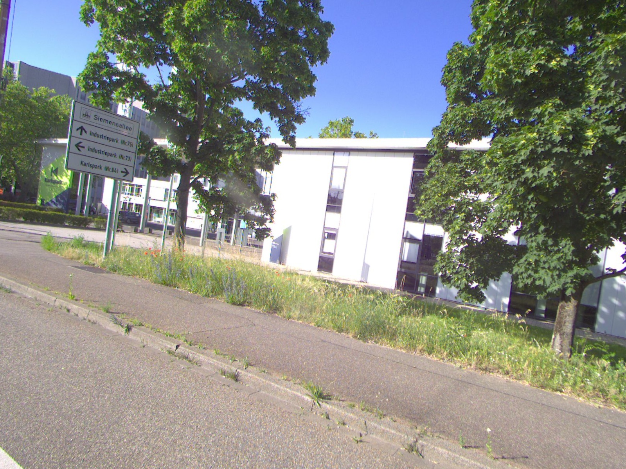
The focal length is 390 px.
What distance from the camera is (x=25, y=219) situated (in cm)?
2837

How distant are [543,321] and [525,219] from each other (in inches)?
564

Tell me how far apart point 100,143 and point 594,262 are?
43.3 feet

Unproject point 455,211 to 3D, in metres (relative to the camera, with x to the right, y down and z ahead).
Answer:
(3.33, -0.51, 8.90)

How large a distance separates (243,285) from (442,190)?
515 cm

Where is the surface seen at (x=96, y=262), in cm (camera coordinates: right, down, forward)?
(-644, 81, 1177)

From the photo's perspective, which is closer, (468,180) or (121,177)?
(468,180)

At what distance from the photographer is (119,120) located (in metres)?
11.5

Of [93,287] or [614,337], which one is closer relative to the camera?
[93,287]

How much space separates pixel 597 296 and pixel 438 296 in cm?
708

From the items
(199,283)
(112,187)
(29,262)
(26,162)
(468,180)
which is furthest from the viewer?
(112,187)

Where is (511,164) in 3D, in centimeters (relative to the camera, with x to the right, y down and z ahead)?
(265, -90, 506)

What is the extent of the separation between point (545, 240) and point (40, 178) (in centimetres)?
5563

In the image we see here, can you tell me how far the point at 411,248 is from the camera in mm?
21543

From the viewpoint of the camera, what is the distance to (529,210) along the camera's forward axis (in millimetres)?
6094

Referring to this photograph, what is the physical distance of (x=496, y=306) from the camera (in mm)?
18817

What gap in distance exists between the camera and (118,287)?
8051mm

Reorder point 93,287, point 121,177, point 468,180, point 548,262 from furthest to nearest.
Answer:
point 121,177 → point 468,180 → point 93,287 → point 548,262

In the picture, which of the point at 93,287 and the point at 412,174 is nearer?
the point at 93,287

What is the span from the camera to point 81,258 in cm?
1201

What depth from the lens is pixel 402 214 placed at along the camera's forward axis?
21997 mm

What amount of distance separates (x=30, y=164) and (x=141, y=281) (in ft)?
168

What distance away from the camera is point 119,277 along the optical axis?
9.71 m
